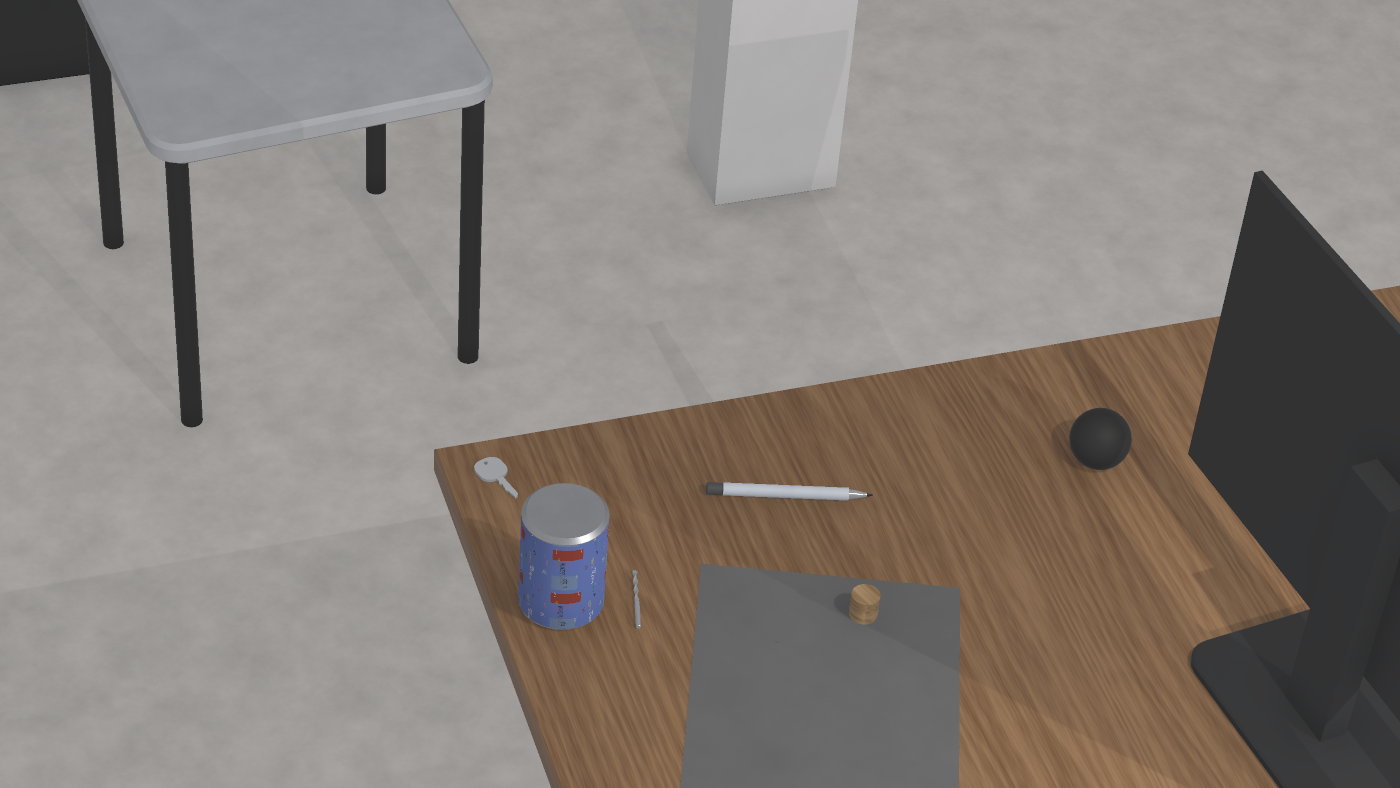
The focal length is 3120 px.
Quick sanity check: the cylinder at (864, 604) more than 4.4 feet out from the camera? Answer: yep
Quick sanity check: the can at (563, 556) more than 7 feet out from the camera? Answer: yep
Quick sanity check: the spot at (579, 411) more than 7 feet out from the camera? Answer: yep
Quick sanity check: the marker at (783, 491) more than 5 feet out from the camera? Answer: yep
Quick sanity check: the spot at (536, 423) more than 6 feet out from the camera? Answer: yep
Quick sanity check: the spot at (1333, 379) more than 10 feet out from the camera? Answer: nope
